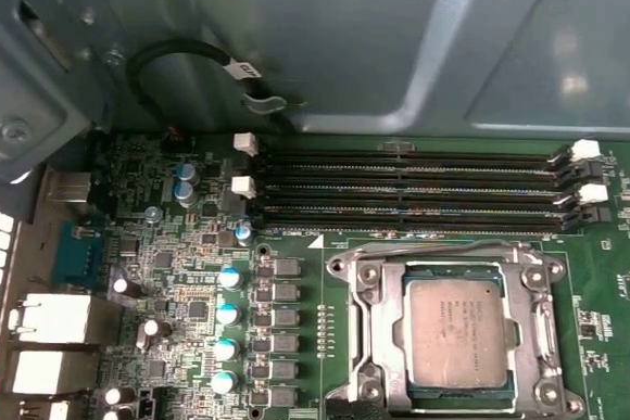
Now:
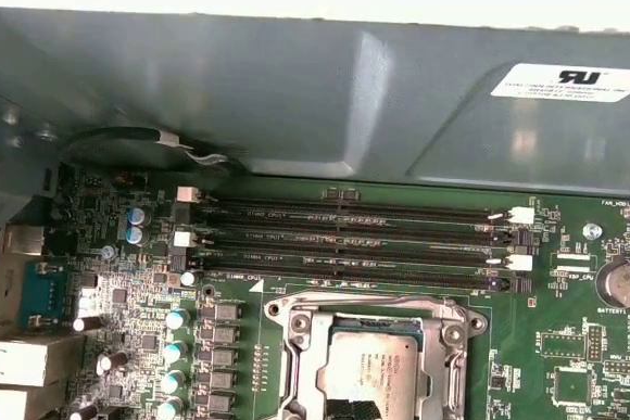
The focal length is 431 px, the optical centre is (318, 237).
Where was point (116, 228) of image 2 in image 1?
[161, 190]
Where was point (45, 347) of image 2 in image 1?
[88, 297]
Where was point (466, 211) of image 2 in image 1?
[525, 155]
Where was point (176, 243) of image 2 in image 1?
[235, 189]
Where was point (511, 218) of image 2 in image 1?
[572, 157]
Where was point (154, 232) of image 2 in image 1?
[203, 193]
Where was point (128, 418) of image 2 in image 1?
[172, 400]
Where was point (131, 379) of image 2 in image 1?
[176, 353]
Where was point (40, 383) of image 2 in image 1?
[81, 339]
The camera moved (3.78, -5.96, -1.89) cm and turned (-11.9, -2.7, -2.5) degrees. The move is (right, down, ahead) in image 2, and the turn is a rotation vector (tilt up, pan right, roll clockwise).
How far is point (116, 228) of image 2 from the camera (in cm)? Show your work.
In image 1: (161, 190)
Lens distortion: small
Corrected for the turn = (161, 190) rotated by (11.9, 2.7, 2.5) degrees = (181, 91)
Disparity in y = 91 - 228 = -137 px
Pixels from centre = 91 - 237 = -146 px
Depth = (focal length * move down - pixels from centre * move ahead) / disparity = (431 * (-5.96) - (-146) * (-1.89)) / (-137) = (-2568.76 - 275.94) / (-137) = -2844.7 / (-137) = 20.8 cm
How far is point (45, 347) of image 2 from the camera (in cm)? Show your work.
In image 1: (88, 297)
Lens distortion: small
Corrected for the turn = (88, 297) rotated by (11.9, 2.7, 2.5) degrees = (114, 197)
Disparity in y = 197 - 347 = -150 px
Pixels from centre = 197 - 237 = -40 px
Depth = (focal length * move down - pixels from centre * move ahead) / disparity = (431 * (-5.96) - (-40) * (-1.89)) / (-150) = (-2568.76 - 75.6) / (-150) = -2644.36 / (-150) = 17.6 cm
